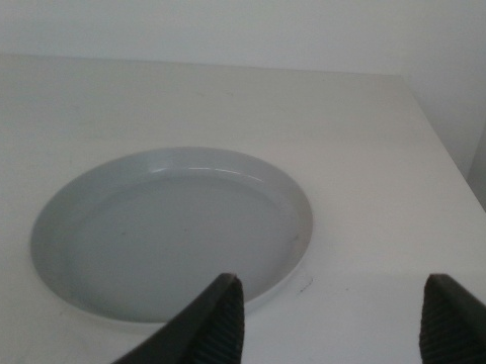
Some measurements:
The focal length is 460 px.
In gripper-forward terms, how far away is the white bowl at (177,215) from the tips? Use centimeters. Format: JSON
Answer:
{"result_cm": 21.8}
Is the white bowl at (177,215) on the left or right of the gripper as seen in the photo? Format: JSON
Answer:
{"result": "left"}
